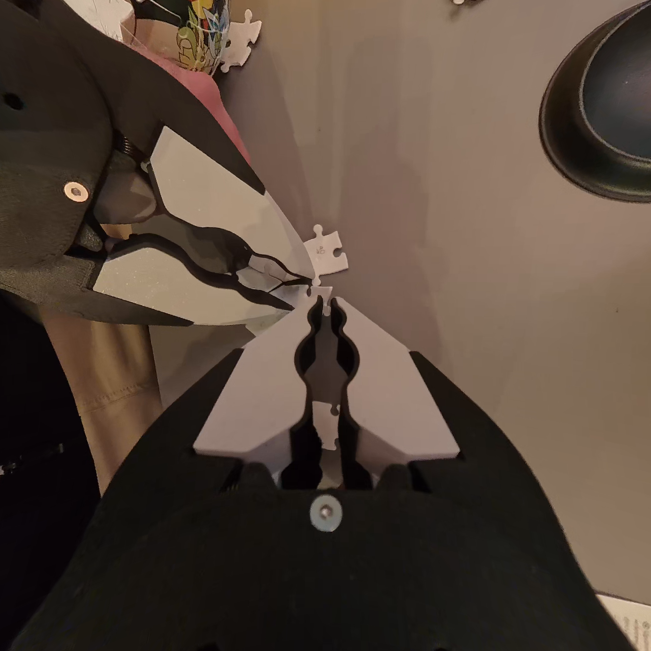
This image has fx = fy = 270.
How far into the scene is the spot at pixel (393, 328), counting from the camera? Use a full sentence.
From the lens, the spot at pixel (393, 328) is about 6.1in away.
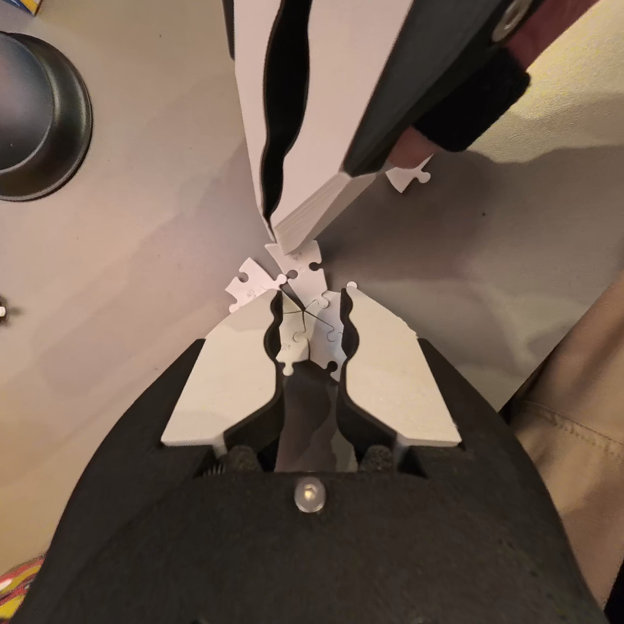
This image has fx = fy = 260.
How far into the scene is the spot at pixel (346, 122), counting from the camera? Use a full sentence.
From the lens, the spot at pixel (346, 122) is about 2.4in away.
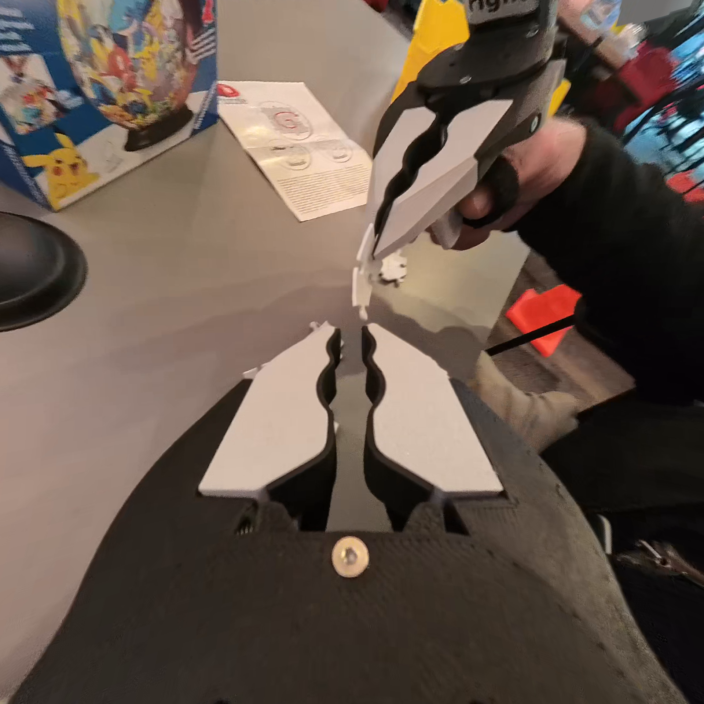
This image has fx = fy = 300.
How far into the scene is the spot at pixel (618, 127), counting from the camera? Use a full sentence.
From the lens, the spot at pixel (618, 127) is about 65.6in away.
